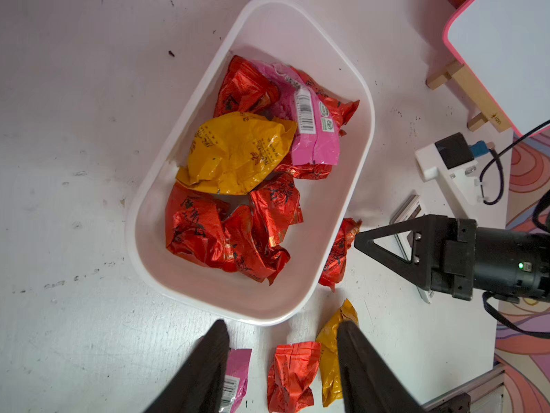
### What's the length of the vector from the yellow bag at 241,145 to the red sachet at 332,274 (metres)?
Close to 0.177 metres.

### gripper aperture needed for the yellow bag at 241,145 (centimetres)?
Around 7.0 centimetres across.

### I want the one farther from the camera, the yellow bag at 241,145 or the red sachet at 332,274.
The red sachet.

